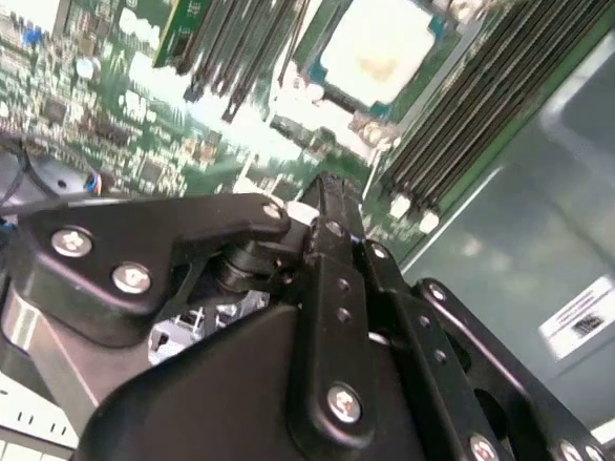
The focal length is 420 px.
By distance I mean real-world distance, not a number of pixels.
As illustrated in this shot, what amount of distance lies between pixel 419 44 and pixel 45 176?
233mm

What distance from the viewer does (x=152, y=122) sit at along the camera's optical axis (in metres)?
0.224

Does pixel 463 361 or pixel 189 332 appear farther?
pixel 189 332

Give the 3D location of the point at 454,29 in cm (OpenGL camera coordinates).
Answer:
(7.0, 9.5, -19.5)

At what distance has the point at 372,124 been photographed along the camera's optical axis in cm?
21.8

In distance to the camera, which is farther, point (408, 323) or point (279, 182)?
point (279, 182)

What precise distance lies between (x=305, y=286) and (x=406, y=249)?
7.33 inches

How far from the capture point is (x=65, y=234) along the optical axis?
0.225ft

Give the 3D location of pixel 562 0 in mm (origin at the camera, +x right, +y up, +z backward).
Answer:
(116, 105, -188)

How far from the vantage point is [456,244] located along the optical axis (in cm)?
23.3

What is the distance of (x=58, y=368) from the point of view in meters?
0.064

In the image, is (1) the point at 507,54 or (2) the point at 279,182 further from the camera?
(2) the point at 279,182

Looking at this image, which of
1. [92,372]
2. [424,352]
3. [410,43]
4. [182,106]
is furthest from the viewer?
[182,106]

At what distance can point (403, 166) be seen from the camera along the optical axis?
232 millimetres

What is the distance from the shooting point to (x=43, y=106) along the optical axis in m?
0.220

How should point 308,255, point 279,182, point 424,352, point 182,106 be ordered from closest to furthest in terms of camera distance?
point 424,352
point 308,255
point 182,106
point 279,182

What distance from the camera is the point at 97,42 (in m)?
0.201

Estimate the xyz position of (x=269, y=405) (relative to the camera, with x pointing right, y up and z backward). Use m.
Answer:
(-0.006, -0.027, -0.064)

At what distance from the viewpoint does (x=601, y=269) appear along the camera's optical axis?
0.150 m

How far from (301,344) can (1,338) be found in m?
0.053

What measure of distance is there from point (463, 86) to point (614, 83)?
0.064 metres
